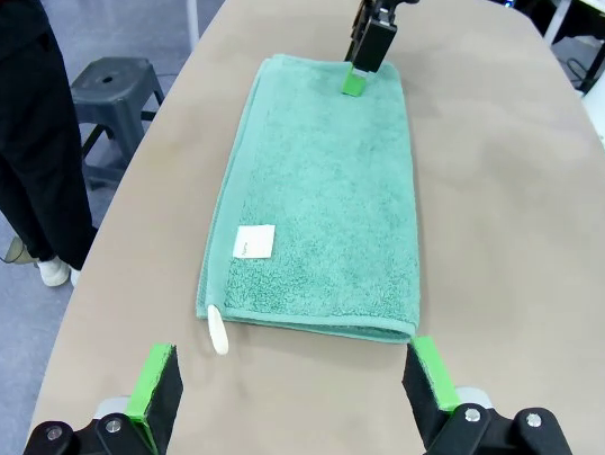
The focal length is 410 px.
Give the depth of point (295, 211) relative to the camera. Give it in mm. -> 351
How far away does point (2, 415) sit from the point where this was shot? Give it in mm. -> 936
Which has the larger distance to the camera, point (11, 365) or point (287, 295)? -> point (11, 365)
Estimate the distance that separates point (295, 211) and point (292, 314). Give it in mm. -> 98
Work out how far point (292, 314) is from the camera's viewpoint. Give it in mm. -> 290
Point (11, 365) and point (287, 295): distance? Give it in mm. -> 1246
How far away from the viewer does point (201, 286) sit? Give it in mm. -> 306
